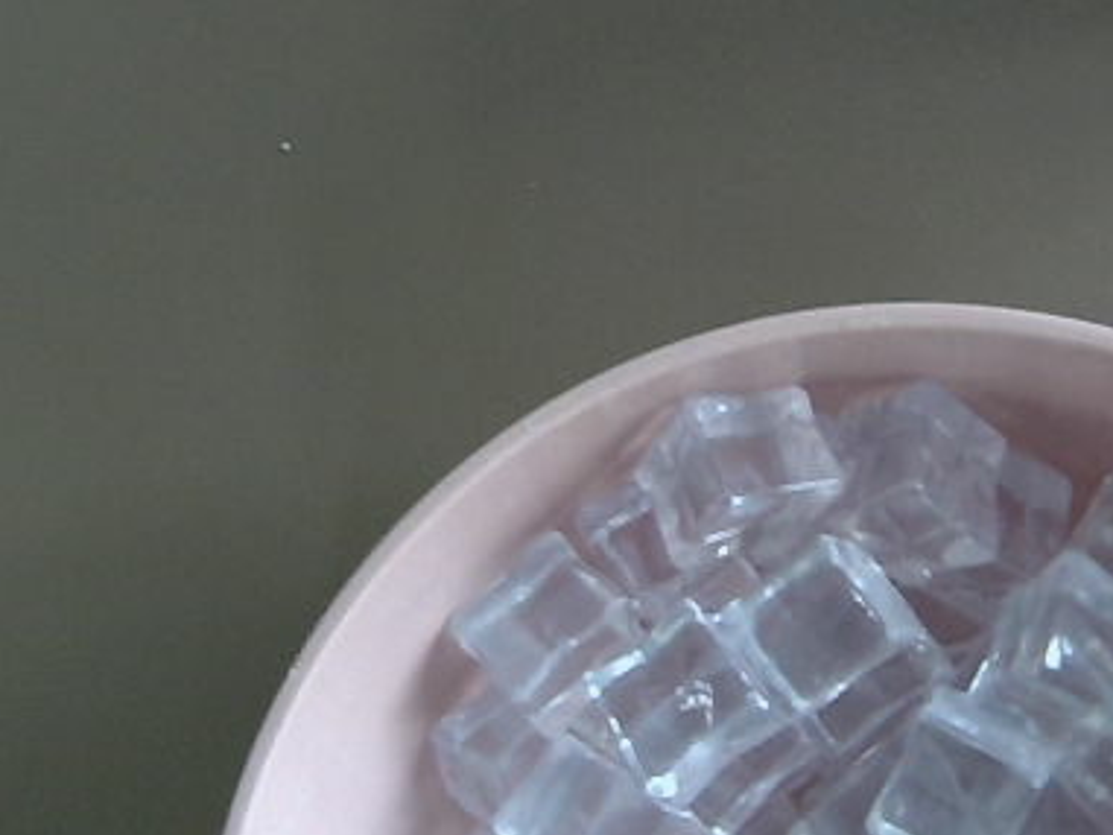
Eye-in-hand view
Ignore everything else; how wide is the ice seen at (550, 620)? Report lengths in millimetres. 24 millimetres, roughly.
